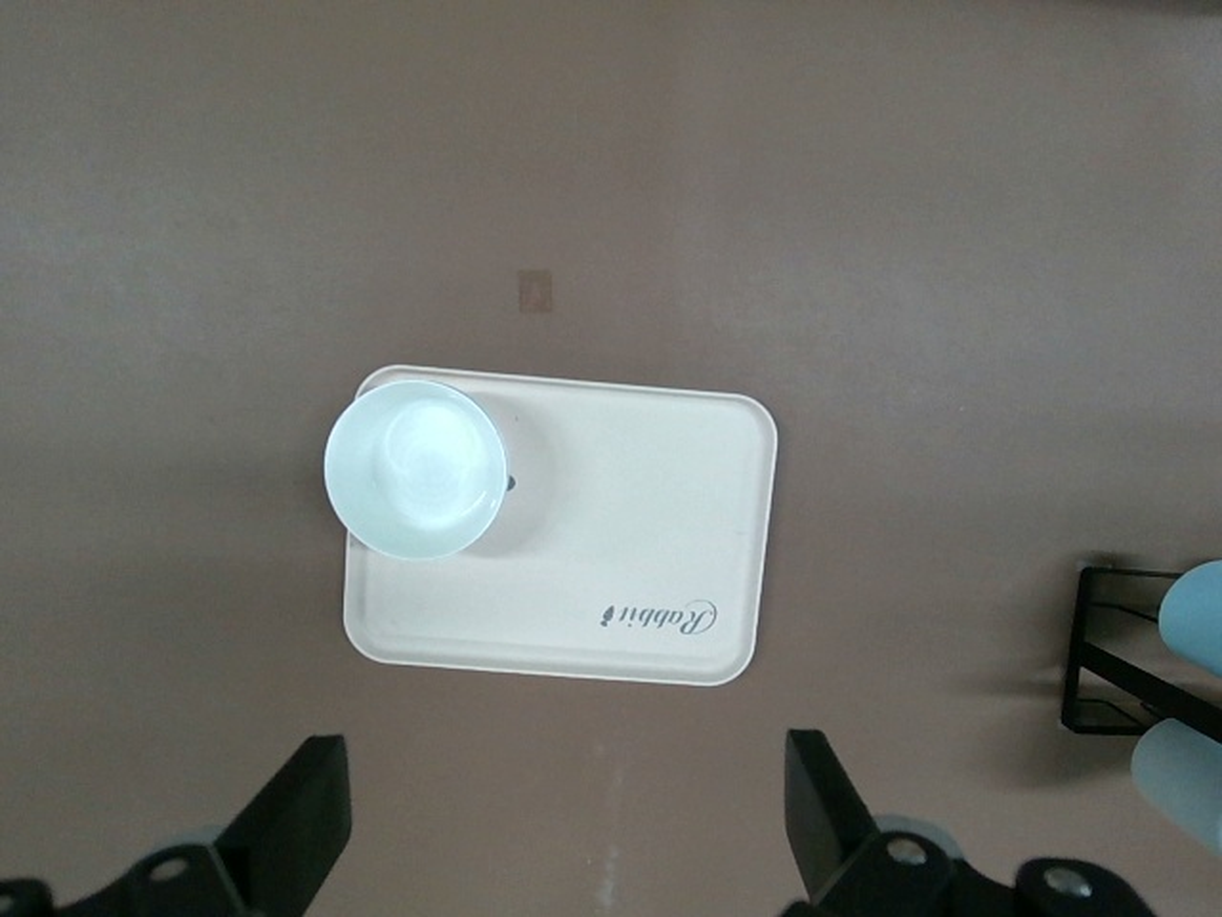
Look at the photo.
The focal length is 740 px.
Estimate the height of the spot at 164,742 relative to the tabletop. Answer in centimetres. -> 0.0cm
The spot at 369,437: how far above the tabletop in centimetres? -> 3.6cm
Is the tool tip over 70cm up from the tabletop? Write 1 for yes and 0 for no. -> 0
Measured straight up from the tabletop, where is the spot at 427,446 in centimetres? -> 2.3cm
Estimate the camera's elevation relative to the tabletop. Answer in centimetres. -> 54.7cm
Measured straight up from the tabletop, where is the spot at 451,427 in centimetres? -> 2.5cm
